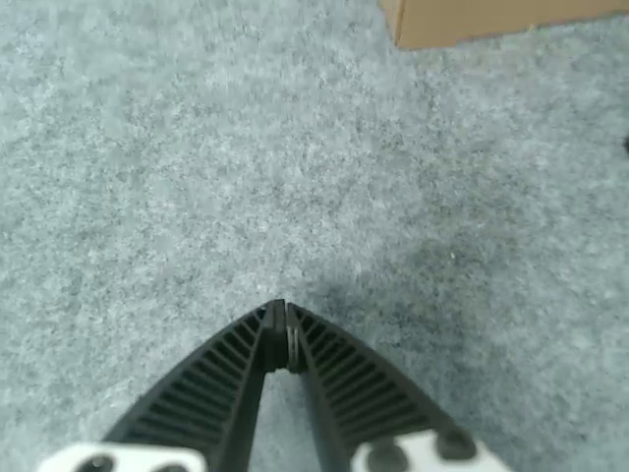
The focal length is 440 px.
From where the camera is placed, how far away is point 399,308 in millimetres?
169

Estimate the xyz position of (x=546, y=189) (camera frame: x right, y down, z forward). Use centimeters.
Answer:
(9.7, -1.9, 18.5)

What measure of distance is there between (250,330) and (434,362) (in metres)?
0.079

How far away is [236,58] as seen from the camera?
21.6cm

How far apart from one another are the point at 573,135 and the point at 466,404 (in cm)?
12.5

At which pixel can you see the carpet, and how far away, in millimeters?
[147, 147], 198 millimeters

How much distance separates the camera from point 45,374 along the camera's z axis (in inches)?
6.47

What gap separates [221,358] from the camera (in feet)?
0.339

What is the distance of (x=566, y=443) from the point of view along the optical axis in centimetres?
15.0

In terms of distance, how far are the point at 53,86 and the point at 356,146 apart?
0.485ft

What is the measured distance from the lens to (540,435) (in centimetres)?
15.2

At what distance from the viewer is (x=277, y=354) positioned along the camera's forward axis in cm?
11.8

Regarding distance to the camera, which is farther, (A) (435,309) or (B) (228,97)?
(B) (228,97)

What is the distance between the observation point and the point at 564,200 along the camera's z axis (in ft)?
0.600

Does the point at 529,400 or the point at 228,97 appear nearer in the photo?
the point at 529,400

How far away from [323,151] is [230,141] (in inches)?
1.66

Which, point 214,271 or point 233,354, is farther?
point 214,271

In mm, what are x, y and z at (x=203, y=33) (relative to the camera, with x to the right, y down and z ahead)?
(-54, -101, 222)
